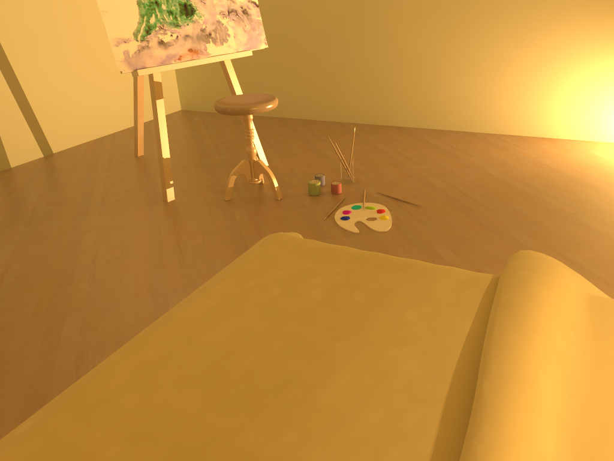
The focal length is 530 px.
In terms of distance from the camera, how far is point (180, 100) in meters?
5.30

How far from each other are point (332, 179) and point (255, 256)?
183cm

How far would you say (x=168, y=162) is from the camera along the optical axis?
3.07 metres

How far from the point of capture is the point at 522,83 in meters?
3.73

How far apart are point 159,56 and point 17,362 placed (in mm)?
1784

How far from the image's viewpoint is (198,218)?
285 cm

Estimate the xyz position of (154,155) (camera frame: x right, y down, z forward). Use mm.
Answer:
(-1139, -562, 3970)

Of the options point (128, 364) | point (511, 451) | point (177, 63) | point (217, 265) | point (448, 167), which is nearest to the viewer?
point (511, 451)

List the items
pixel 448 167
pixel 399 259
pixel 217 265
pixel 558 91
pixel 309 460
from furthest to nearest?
pixel 558 91
pixel 448 167
pixel 217 265
pixel 399 259
pixel 309 460

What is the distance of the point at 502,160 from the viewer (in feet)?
11.2

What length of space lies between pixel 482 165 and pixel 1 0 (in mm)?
3411

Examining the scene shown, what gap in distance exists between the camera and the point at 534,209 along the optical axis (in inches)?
106

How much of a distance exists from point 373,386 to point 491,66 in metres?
3.35

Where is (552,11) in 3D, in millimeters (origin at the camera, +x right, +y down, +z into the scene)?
(1603, -1431, 3471)

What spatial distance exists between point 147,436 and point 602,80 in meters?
3.64

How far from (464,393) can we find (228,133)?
3720mm

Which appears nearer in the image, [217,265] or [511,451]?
[511,451]

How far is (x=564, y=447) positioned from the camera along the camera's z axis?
0.86m

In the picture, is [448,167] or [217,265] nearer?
[217,265]

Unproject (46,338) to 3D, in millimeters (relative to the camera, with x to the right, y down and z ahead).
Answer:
(-949, 394, 1937)

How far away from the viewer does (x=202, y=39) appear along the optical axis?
309cm

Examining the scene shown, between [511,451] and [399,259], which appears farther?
[399,259]

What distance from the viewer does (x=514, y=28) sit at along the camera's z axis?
11.9 feet
